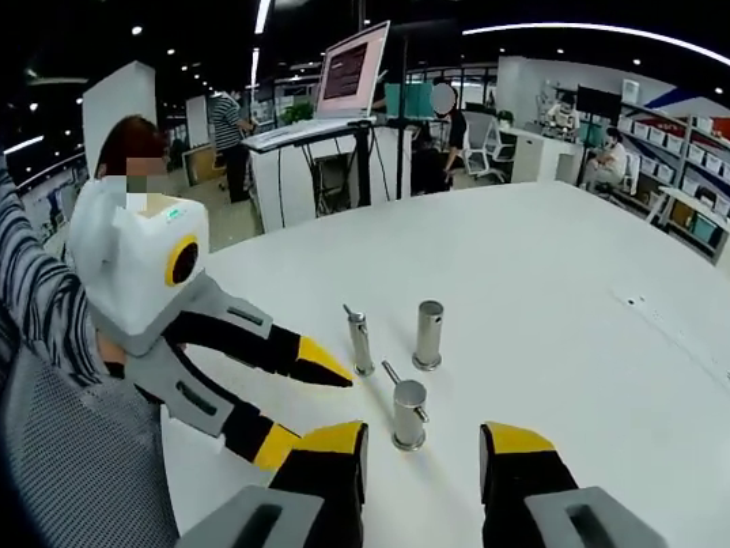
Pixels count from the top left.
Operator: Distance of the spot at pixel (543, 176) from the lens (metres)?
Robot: 2.726 metres.
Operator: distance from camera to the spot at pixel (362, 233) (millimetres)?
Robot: 482 millimetres.
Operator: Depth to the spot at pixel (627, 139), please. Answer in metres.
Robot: 2.876 metres.
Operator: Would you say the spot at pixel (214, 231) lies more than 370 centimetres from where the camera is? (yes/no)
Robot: No.
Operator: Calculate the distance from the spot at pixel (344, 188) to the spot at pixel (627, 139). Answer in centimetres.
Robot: 468.7 centimetres.
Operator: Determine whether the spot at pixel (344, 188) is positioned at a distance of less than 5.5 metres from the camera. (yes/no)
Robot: Yes.
